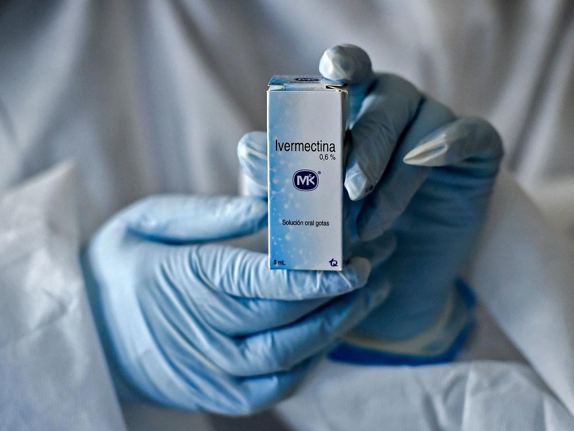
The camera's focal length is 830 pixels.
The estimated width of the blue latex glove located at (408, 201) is 4.3 in.
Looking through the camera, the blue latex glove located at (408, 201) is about 14.0 in away.
